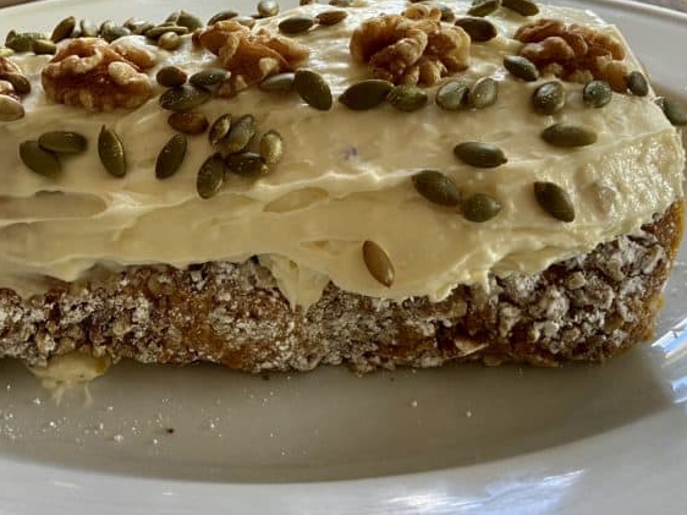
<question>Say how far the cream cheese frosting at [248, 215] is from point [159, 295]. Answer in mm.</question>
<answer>36</answer>
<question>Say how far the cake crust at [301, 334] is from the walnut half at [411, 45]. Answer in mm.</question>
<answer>84</answer>
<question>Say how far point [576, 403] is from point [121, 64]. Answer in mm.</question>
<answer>153</answer>
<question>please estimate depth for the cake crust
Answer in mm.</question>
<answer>416</answer>
